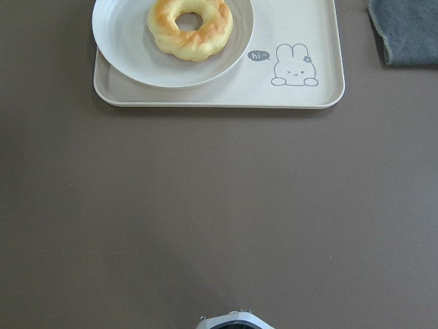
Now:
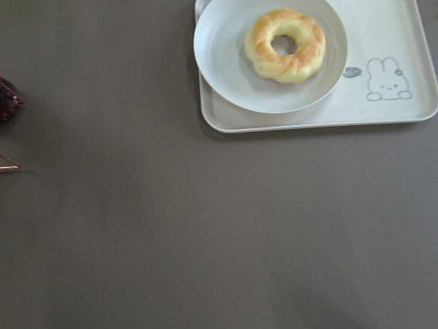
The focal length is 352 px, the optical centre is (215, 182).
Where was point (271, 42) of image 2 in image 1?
[176, 17]
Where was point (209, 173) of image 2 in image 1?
[95, 148]
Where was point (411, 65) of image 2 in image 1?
[320, 53]
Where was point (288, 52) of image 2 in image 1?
[194, 29]
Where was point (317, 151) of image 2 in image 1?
[214, 132]
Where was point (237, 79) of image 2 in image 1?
[138, 53]
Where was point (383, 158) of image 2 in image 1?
[282, 144]
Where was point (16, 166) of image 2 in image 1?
out of view
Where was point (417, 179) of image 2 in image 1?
[314, 166]
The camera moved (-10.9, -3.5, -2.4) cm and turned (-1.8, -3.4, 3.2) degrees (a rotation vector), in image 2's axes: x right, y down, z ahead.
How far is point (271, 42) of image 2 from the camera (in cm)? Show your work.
Match in image 1: (176, 17)
Lens distortion: small
Corrected for the turn = (176, 17) rotated by (1.8, 3.4, -3.2) degrees = (187, 6)
Parallax in x = 187 - 271 = -84 px
Pixels from centre = 187 - 215 = -28 px
Depth = (focal length × move right - pixels from centre × move ahead) / parallax = (352 × (-10.9) - (-28) × (-2.4)) / (-84) = (-3836.8 - 67.2) / (-84) = -3904 / (-84) = 46.5 cm
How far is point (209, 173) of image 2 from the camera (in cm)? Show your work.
Match in image 1: (95, 148)
Lens distortion: small
Corrected for the turn = (95, 148) rotated by (1.8, 3.4, -3.2) degrees = (116, 144)
Parallax in x = 116 - 209 = -93 px
Pixels from centre = 116 - 215 = -99 px
Depth = (focal length × move right - pixels from centre × move ahead) / parallax = (352 × (-10.9) - (-99) × (-2.4)) / (-93) = (-3836.8 - 237.6) / (-93) = -4074.4 / (-93) = 43.8 cm
